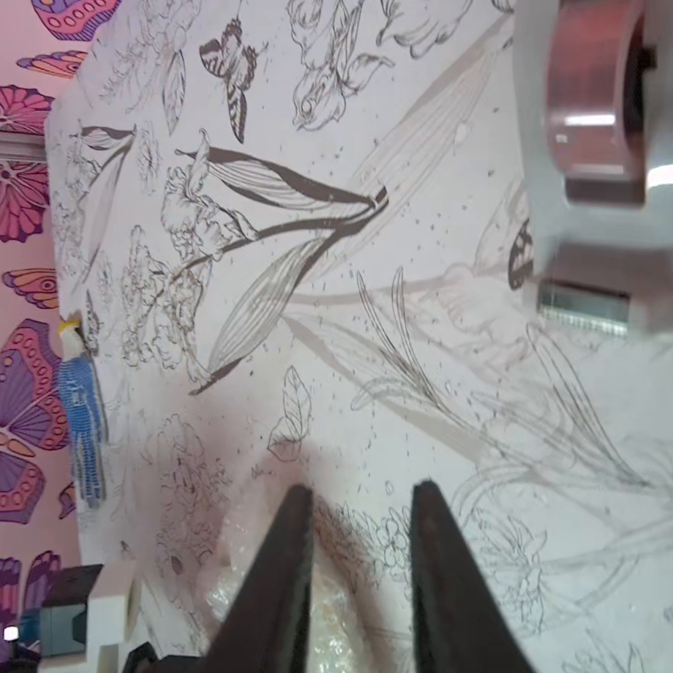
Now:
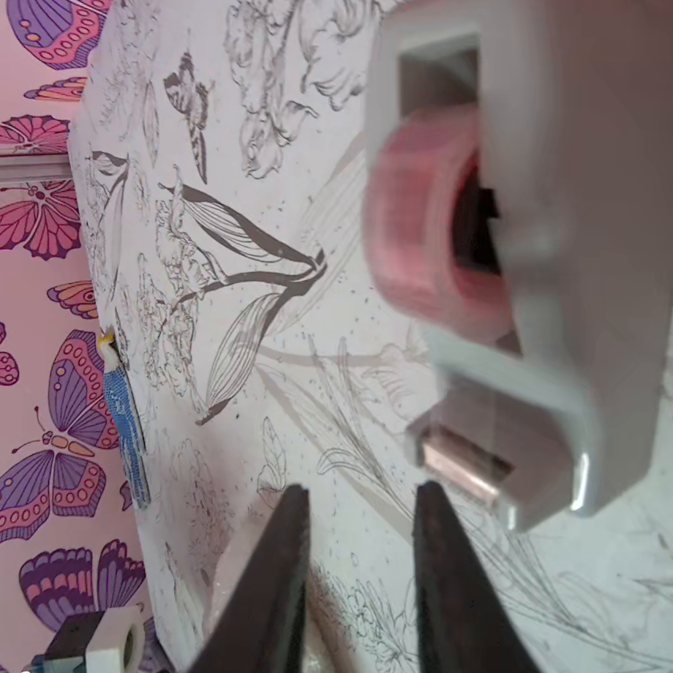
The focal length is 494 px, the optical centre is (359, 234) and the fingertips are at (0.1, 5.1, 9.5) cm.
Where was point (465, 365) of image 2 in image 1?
[577, 232]
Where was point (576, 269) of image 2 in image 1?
out of view
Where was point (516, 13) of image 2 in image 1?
out of view
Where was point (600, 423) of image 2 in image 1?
out of view
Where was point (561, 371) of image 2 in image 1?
out of view
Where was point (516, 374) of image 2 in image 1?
[630, 226]
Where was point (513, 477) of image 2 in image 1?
[632, 298]
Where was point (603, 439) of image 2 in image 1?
out of view
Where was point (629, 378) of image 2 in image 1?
out of view
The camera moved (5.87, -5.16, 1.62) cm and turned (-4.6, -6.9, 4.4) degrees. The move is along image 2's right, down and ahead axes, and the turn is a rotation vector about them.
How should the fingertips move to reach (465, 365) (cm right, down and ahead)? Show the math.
Same point in image 1: (577, 232)
Lens distortion: small
Corrected for the turn = (577, 232) rotated by (4.6, 6.9, -4.4) degrees = (651, 171)
Parallax in y = 171 - 365 = -194 px
Pixels from centre = 171 - 234 = -63 px
Depth = (focal length * move down - pixels from centre * move ahead) / parallax = (494 * (-5.16) - (-63) * 1.62) / (-194) = (-2549.04 - (-102.06)) / (-194) = -2446.98 / (-194) = 12.6 cm
Right of the camera ≈ 2.7 cm
Down from the camera ≈ 3.1 cm
From the fingertips = (right, down, depth) - fingertips = (2.7, 3.1, 12.6) - (0.1, 5.1, 9.5) = (2.6, -2.0, 3.1) cm
Between the fingers? no
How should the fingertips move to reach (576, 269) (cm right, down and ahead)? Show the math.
Same point in image 1: out of view, so can't triangulate
Estimated depth ≈ 9.3 cm
Right of the camera = (x - centre x) * depth / focal length = (576 - 359) * 9.3 / 494 = 4.1 cm
Down from the camera = (y - centre y) * depth / focal length = (269 - 234) * 9.3 / 494 = 0.7 cm
From the fingertips = (right, down, depth) - fingertips = (4.1, 0.7, 9.3) - (0.1, 5.1, 9.5) = (4.0, -4.4, -0.2) cm
Between the fingers? no
